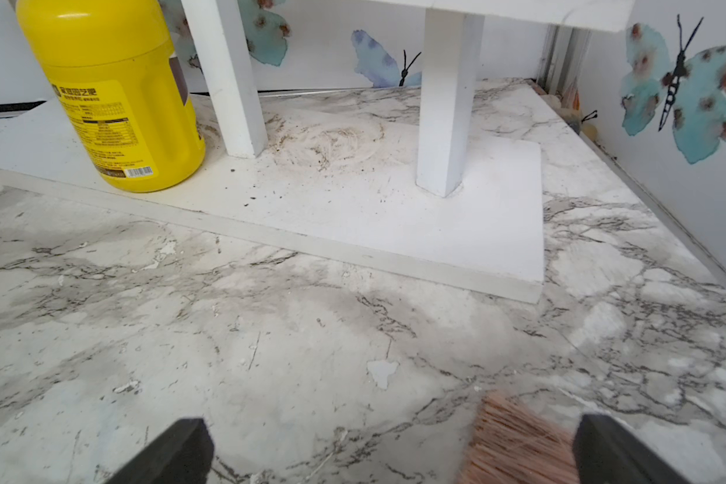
Sideways, where's the yellow bottle compared to the fingertips?
(1) left: 155 millimeters
(2) right: 155 millimeters

(1)

What's the remaining forward stroke to the yellow bottle?
(1) 704 millimeters
(2) 441 millimeters
(3) 276 millimeters
(4) 173 millimeters

(4)

To have my jaws aim straight at the yellow bottle, which way in my camera view: up or down?
(1) up
(2) down

(1)

